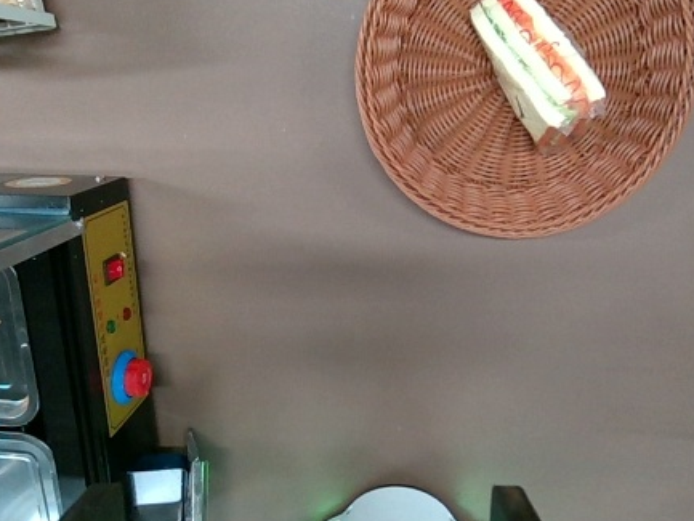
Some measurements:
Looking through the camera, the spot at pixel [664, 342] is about 648 millimetres away.
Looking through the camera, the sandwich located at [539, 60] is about 498 millimetres away.
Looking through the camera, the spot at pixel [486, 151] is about 604 millimetres away.
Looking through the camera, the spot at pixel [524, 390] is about 684 millimetres away.
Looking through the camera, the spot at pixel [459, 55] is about 576 millimetres away.
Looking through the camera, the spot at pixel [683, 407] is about 666 millimetres away.
